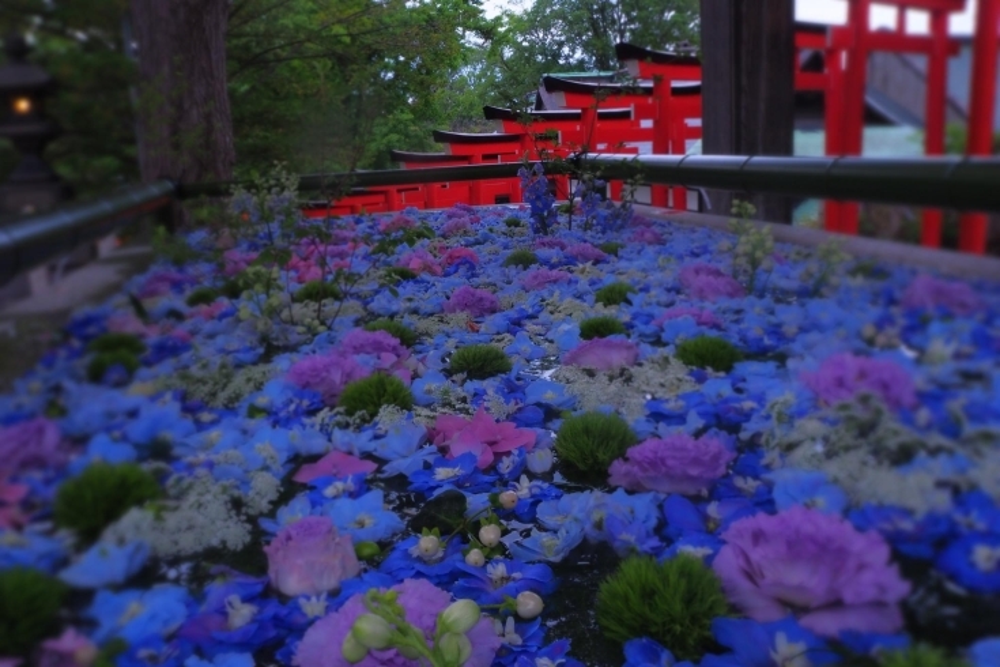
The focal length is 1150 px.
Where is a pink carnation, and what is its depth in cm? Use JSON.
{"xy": [811, 572], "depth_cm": 39.8}
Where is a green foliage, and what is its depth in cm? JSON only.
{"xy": [663, 603], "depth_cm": 51.6}
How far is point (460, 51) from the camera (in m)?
0.55
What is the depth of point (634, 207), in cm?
67.2
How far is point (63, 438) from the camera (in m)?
0.35
